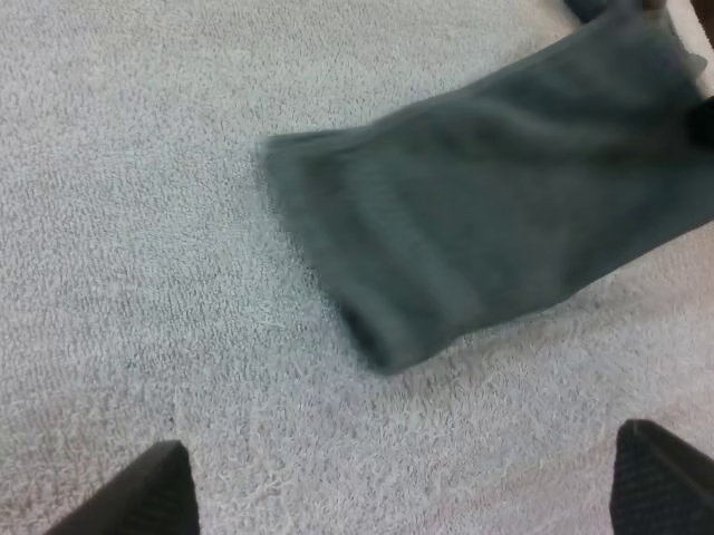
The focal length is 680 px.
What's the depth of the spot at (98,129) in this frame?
I'd say 12.9 inches.

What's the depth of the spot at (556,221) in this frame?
I'd say 17.1 inches.

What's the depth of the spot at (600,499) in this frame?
I'd say 15.9 inches.

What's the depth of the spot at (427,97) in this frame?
I'd say 17.4 inches.

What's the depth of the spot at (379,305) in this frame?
I'd say 14.4 inches.

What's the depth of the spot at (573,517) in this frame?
I'd say 15.4 inches.

